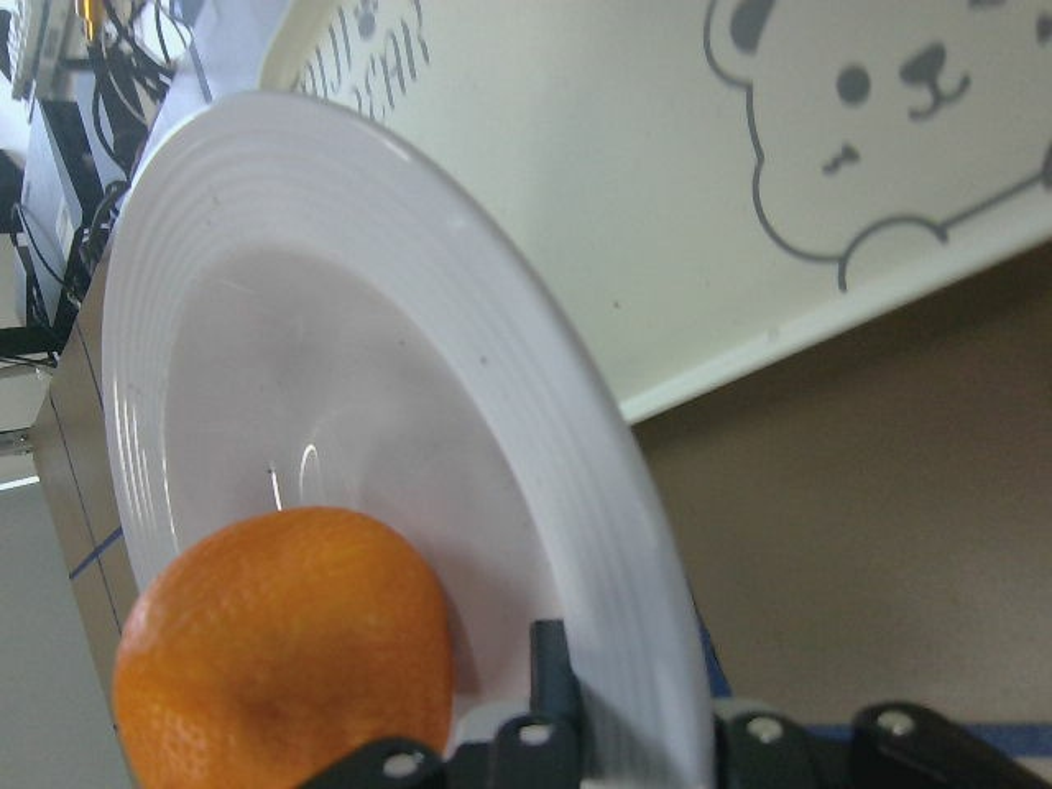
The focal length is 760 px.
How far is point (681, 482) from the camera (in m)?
0.28
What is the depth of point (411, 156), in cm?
12.4
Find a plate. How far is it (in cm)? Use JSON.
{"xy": [322, 321], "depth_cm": 18.0}
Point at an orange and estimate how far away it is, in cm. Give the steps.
Pixel: (286, 645)
Edges: (114, 686), (446, 613)
Size in the image = √((446 - 114)² + (686 - 613)²) = 340 px
Actual size ≈ 7.2 cm
Depth = focal length × actual size / size in the image = 760 × 7.2 / 340 = 16.1 cm
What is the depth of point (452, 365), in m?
0.13
